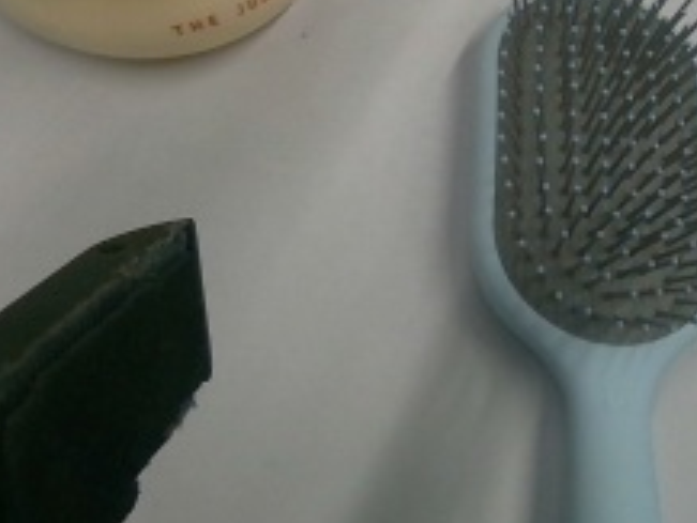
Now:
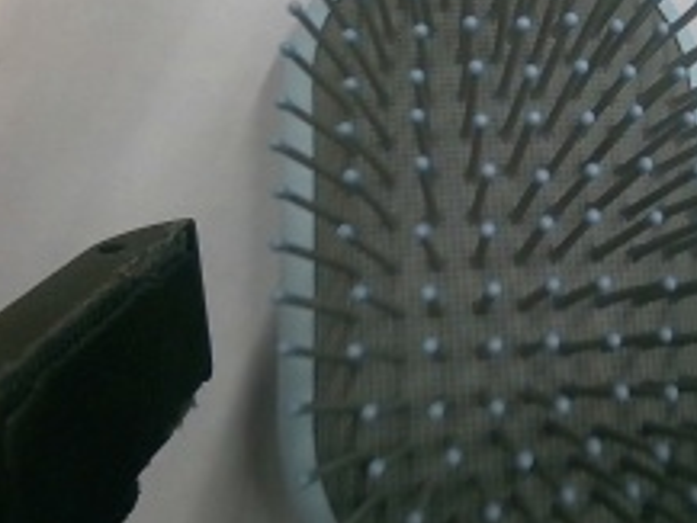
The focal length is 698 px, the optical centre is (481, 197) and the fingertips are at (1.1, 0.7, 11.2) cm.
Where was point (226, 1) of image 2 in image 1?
[440, 11]
